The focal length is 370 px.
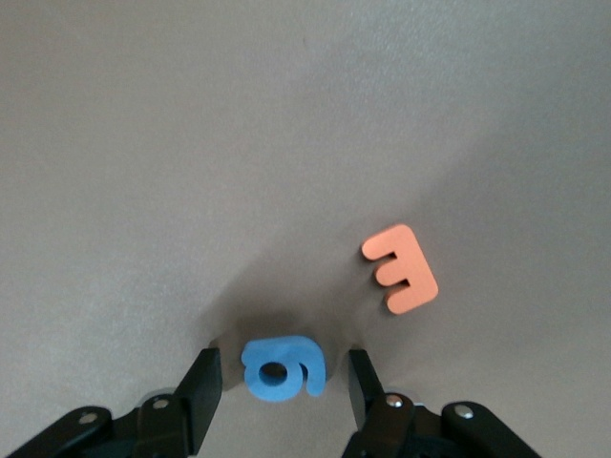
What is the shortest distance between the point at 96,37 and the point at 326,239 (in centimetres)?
12.2

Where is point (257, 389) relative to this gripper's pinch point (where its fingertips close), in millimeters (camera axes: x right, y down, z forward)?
(-10, 5, -14)

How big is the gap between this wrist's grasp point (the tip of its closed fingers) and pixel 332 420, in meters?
0.03

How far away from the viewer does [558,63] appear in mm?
139

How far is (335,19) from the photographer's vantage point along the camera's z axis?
14.1 centimetres

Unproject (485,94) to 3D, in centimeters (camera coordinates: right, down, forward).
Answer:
(6.9, -5.2, 14.2)

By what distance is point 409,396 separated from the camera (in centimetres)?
15.5

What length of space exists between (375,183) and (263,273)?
2.30 inches

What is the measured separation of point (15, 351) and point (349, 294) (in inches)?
5.85

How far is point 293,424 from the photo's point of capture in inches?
6.25

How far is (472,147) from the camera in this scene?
144mm

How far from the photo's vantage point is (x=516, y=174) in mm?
144

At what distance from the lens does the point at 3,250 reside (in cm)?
15.7

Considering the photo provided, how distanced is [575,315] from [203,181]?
0.526ft

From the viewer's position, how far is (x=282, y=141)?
147 millimetres

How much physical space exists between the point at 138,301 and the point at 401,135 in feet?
0.42

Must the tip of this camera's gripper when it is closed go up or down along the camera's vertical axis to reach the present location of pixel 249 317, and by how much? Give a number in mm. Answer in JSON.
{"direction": "up", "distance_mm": 23}

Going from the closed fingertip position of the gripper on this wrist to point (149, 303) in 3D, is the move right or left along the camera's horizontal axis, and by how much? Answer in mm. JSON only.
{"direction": "left", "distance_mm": 56}

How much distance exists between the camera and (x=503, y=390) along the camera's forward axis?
0.502ft

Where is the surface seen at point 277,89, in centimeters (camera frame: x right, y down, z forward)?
(-1.2, -5.6, 14.5)

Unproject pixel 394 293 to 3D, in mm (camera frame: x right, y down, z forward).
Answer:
(34, 24, 143)

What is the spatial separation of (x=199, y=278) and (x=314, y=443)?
0.286 ft
